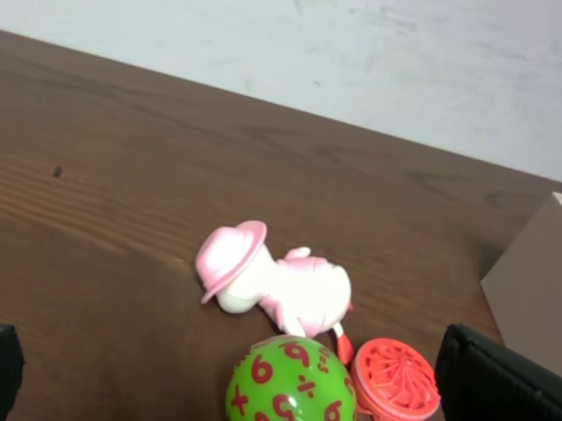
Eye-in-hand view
Relative to the gripper, how far over to the left or right is the orange toy at column 391, row 373 in cm? right 10.4
In the wrist image, what vertical offset does the green numbered ball have from the end effector's pointing axis in cm? down 9.8
Tell me the along-axis distance from the gripper's tips to the green numbered ball. (in cm) Just the number. 6.7
Gripper needs to go left or right to reach the green numbered ball? right
How far the fingers are from the pink toy at column 297, row 286 in cm? Just the number. 20.0
In the camera's picture, would you move the gripper up or down to point at the orange toy at column 391, row 373? down
